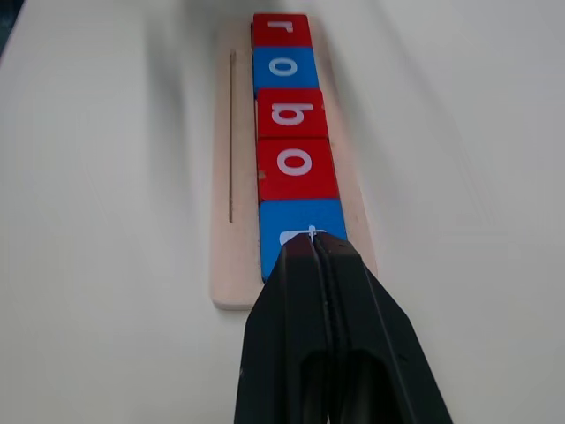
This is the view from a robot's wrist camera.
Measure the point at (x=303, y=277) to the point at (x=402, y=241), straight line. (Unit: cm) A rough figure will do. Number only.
8
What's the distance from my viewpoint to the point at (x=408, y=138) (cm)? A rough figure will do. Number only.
16
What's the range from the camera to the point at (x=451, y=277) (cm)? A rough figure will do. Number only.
13
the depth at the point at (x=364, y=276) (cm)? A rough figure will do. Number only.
7
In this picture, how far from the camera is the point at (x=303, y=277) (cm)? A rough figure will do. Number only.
7
